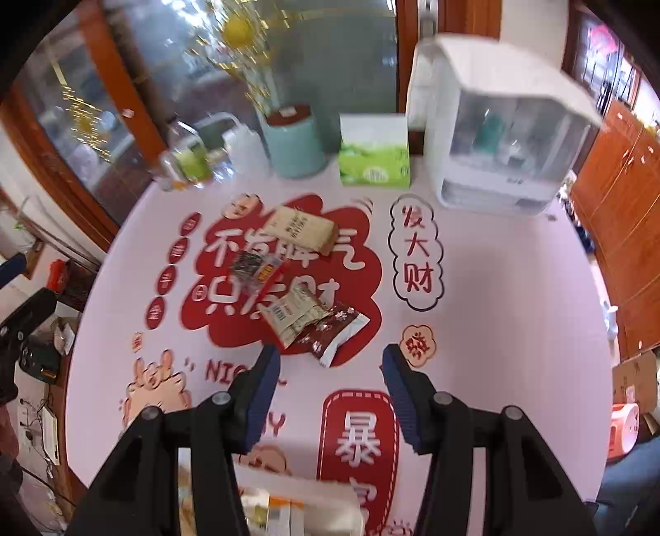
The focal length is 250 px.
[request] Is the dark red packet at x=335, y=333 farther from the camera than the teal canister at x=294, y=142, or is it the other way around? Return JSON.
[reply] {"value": "teal canister"}
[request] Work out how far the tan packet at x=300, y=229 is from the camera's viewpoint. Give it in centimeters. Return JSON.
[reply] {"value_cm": 39.9}
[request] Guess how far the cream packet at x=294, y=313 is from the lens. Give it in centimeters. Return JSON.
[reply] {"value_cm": 32.8}
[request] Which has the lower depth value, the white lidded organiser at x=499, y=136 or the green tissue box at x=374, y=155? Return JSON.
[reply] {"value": "white lidded organiser"}
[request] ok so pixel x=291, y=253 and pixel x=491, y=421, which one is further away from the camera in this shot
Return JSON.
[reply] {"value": "pixel x=291, y=253"}
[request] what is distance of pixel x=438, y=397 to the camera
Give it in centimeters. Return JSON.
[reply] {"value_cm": 7.3}
